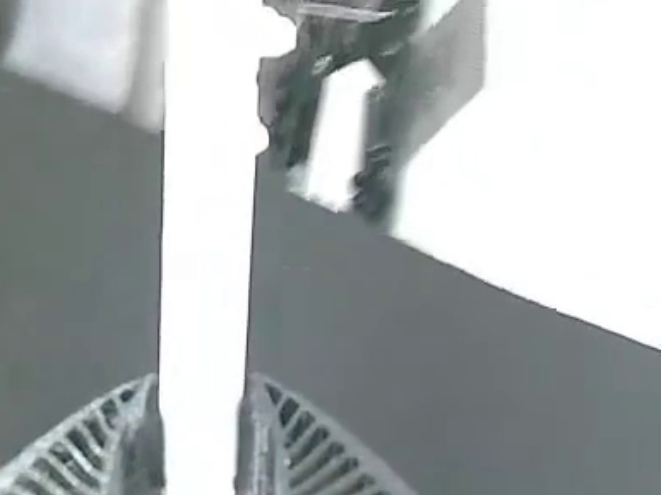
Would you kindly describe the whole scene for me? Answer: Two ribbed gripper fingers reach in from the bottom edge on either side of a long, bright white strip that runs up to the top of the photo. Behind them is a plain grey surface, with a large bright white area at the upper right. Near the top there is a blurry patch of dark and light shapes, including a white shape with a pointed top, and something pale shows in the upper left corner.
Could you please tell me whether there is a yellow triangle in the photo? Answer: No, there is no yellow triangle in view.
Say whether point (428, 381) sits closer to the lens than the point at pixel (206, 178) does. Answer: No.
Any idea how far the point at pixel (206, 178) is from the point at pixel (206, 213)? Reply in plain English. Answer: In the real scene, the point at pixel (206, 178) and the point at pixel (206, 213) are separated by 0.2 inches, point to point.
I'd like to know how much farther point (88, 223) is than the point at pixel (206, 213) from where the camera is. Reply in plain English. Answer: Relative to the camera, point (88, 223) is deeper than the point at pixel (206, 213) by 10.1 inches.
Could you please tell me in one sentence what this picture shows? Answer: It is a close-up view from a gripper camera, with a long, bright white strip running upright between two ribbed fingers above a plain grey surface.
